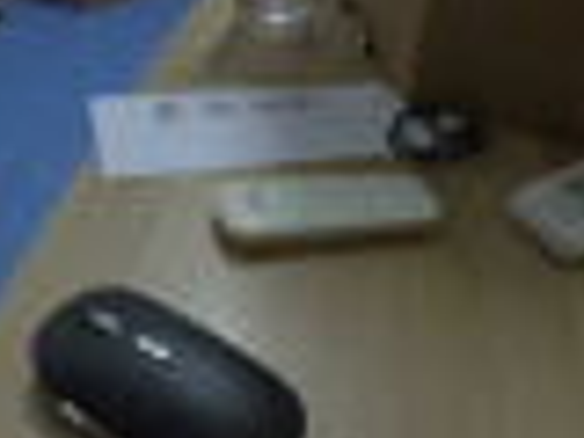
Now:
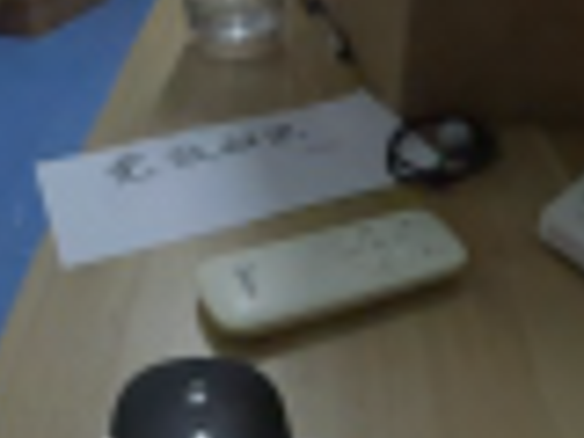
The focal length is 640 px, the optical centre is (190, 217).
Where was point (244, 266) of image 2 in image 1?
[255, 192]
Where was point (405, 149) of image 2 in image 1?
[405, 129]
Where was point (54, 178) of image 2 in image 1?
[105, 111]
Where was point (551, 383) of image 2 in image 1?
[498, 324]
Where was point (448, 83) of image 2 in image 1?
[453, 81]
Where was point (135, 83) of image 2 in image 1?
[182, 48]
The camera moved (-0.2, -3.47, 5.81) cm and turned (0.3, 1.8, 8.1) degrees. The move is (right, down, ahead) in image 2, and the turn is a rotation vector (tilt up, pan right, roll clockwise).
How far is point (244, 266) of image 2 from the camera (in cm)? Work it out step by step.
Same point in image 1: (255, 192)
Lens distortion: small
Without the rotation = (255, 192) rotated by (-0.3, -1.8, -8.1) degrees = (231, 188)
Disparity in y = 188 − 266 = -78 px
Pixels from centre = 188 − 217 = -29 px
Depth = (focal length × move down − pixels from centre × move ahead) ÷ disparity = (640 × (-3.47) − (-29) × 5.81) ÷ (-78) = (-2220.8 − (-168.49)) ÷ (-78) = -2052.31 ÷ (-78) = 26.3 cm
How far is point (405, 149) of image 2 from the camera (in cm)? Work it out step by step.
Same point in image 1: (405, 129)
Lens distortion: too large to triangulate
Depth ≈ 34.6 cm
